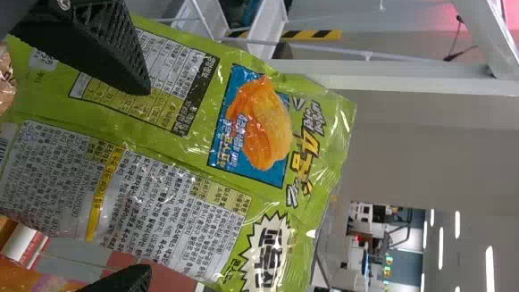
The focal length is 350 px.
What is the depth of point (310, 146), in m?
0.235
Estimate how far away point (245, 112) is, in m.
0.215
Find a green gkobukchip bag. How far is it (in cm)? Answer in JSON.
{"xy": [205, 176], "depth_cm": 19.6}
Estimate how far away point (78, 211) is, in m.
0.176
